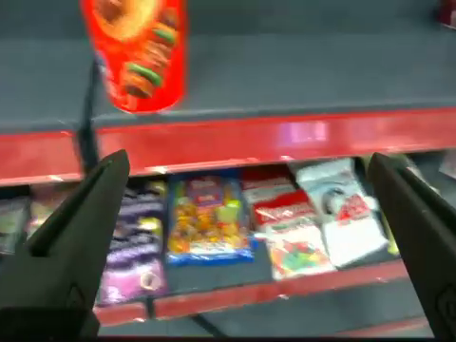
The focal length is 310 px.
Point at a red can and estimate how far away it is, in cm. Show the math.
Position in the image: (138, 47)
Opposite edges: (101, 56), (185, 56)
Span in the image = 185 - 101 = 84 px
Physical span ~ 6.0 cm
Depth = focal length * physical span / span in the image = 310 * 6.0 / 84 = 22.1 cm
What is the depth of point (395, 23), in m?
0.404
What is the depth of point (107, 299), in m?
0.518
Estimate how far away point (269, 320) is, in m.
0.916
